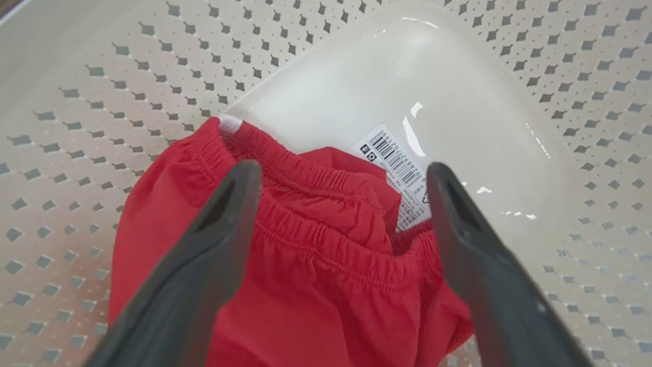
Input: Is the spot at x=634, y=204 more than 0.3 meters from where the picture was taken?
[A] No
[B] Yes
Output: [A] No
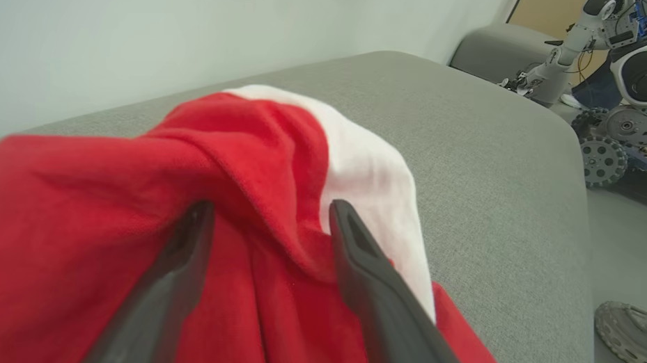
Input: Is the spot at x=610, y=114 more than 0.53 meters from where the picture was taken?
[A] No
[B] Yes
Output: [B] Yes
